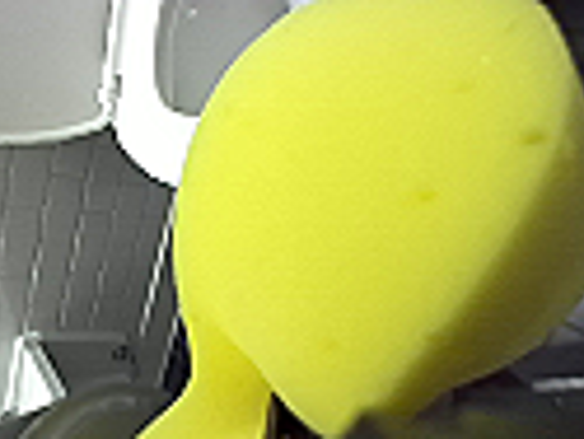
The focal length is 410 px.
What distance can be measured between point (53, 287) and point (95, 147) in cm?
34.7

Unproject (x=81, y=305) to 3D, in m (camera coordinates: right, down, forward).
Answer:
(-0.528, 0.218, 0.965)

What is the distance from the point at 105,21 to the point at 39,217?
481 mm

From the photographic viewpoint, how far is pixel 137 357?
1.135 m

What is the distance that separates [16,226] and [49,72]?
430 millimetres

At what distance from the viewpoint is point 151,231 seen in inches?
41.49

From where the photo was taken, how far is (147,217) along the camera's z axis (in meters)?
1.030

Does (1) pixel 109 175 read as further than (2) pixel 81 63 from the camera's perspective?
Yes

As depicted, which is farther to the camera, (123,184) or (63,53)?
(123,184)

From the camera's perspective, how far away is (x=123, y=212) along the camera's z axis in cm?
97.5

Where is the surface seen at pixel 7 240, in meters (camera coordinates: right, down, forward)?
(-0.602, 0.044, 0.793)

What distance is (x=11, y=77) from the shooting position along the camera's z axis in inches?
19.50

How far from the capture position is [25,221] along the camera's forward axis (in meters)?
0.810

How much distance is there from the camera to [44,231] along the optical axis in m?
0.844

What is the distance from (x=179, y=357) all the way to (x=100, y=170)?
598mm

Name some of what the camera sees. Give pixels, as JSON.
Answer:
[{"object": "sponge", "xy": [385, 212]}]

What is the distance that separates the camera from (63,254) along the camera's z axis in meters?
0.892
